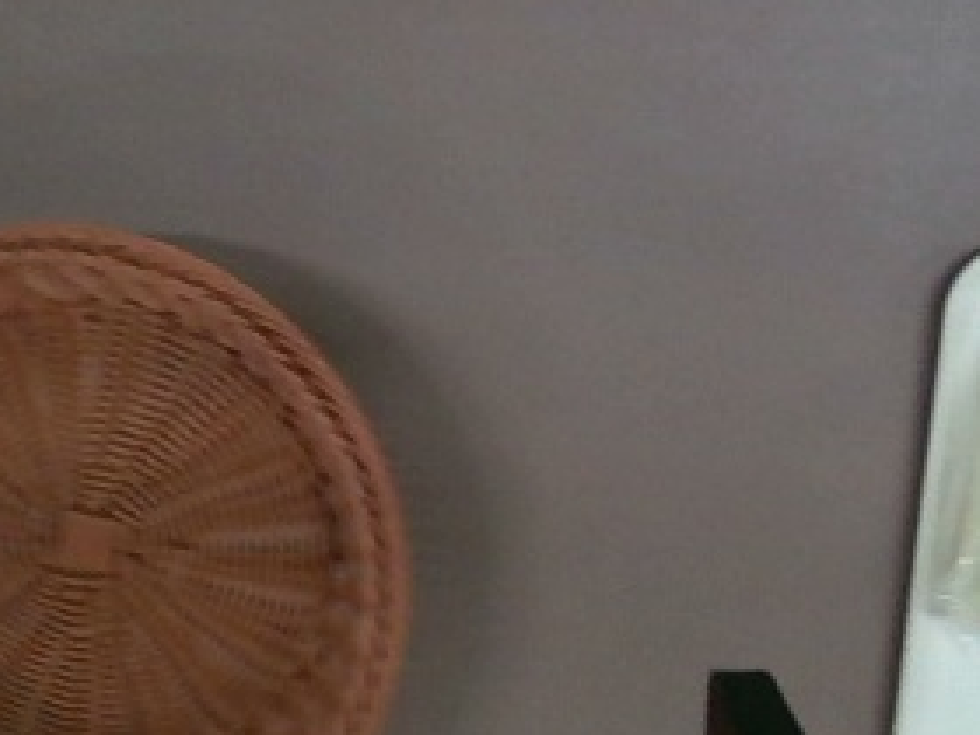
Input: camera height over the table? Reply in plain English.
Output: The camera is at 23.6 inches.
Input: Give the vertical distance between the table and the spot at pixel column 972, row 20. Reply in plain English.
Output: Its height is 0.0 inches.
